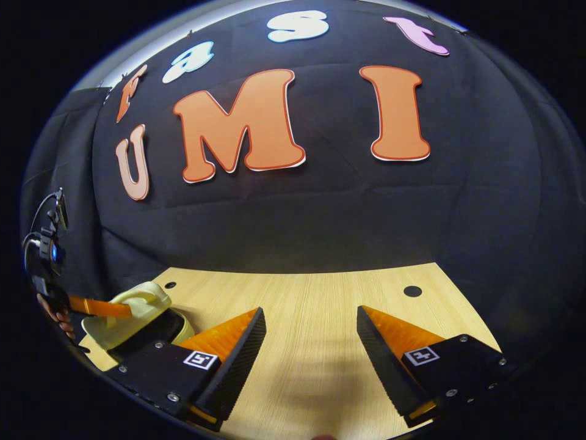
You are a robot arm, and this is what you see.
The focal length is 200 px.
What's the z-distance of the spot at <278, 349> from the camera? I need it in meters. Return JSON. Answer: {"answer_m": 0.325}
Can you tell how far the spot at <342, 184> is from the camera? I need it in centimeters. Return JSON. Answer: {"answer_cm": 43.6}
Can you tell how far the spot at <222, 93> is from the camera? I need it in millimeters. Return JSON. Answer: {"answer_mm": 377}
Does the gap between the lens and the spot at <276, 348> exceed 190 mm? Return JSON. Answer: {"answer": true}
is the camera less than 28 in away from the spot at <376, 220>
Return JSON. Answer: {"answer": true}
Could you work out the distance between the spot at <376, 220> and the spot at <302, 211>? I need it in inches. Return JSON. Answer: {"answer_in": 7.5}
